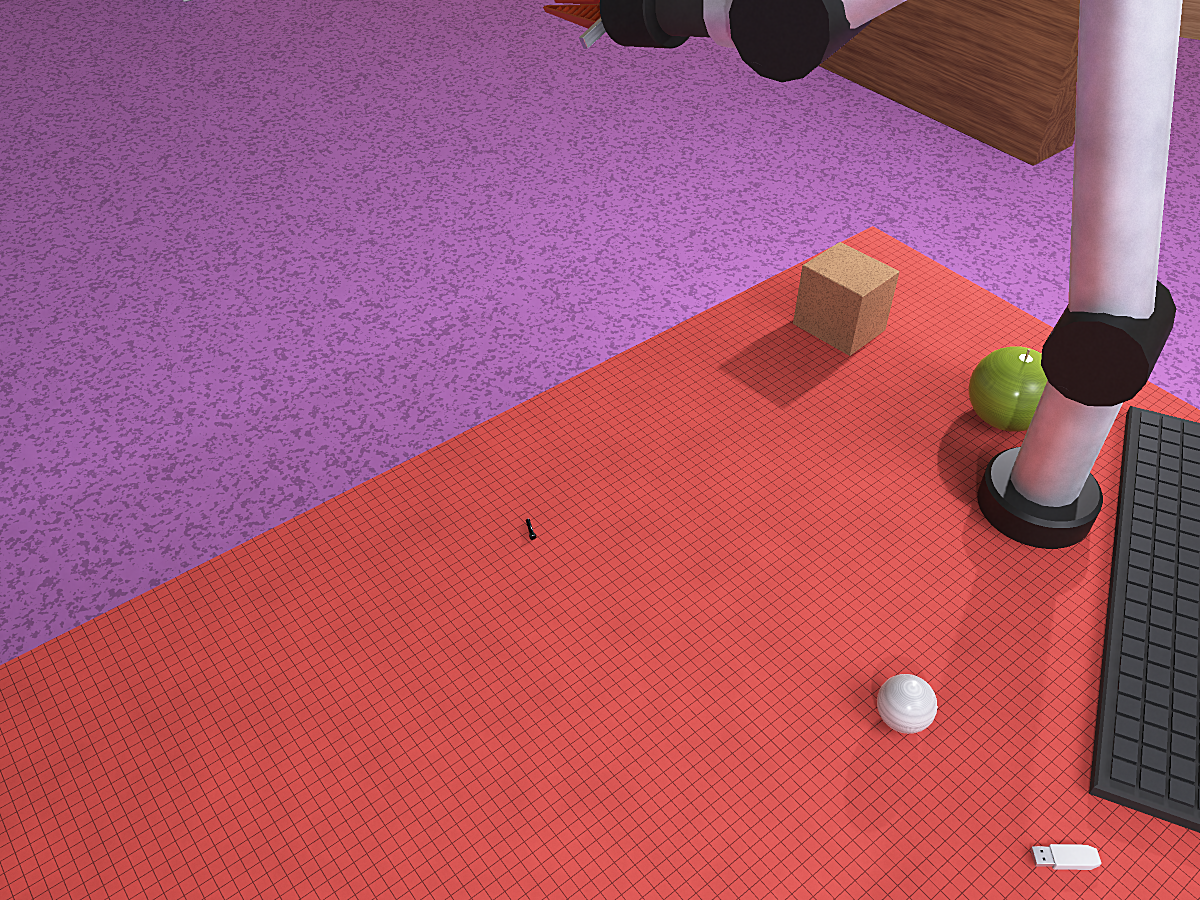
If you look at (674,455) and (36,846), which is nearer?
(36,846)

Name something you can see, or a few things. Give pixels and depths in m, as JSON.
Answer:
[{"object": "plug", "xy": [1066, 857], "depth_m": 0.695}]

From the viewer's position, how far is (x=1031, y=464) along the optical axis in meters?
0.872

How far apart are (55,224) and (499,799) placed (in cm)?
219.9

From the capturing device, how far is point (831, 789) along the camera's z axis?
738 millimetres

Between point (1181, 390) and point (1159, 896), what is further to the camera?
point (1181, 390)

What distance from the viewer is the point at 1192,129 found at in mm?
2741

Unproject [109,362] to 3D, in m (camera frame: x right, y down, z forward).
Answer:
(-0.972, -0.173, 2.051)

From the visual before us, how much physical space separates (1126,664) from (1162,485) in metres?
0.214

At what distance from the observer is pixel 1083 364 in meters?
0.772

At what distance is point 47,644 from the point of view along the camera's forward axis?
2.708ft

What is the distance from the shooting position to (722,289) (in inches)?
87.71

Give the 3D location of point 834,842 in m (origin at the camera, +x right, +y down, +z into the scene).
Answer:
(0.161, 0.269, 0.710)

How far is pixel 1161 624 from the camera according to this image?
2.688 feet

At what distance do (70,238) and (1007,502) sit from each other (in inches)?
87.14

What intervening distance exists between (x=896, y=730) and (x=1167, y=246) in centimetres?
202.9

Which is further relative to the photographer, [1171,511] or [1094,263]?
[1171,511]

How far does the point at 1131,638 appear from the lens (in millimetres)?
814
